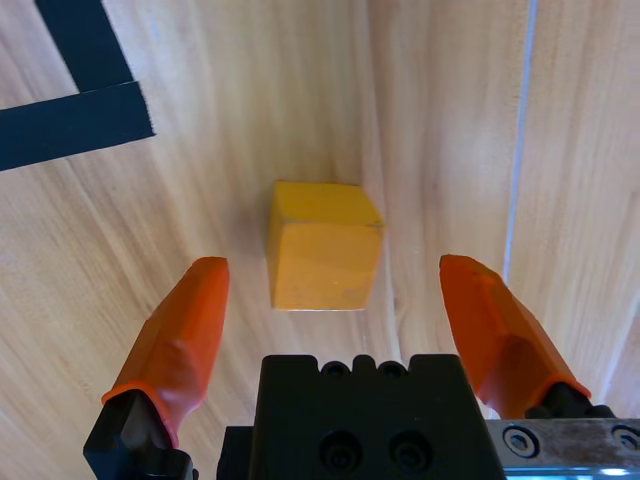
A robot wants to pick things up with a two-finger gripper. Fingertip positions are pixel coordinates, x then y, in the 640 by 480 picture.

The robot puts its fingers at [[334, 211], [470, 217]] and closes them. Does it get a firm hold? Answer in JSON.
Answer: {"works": false, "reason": "finger_hits_object"}

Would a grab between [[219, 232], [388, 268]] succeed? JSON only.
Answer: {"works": true}

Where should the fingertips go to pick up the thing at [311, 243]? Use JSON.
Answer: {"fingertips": [[253, 289], [395, 182]]}

